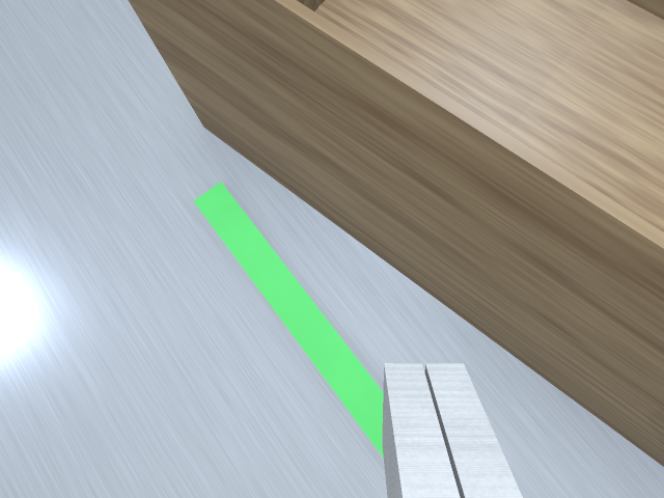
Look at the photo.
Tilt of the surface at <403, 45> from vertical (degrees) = 90
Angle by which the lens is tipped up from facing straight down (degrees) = 16
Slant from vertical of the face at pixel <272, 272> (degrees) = 90
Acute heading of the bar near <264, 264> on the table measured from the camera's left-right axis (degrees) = 52
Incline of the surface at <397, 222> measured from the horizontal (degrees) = 90
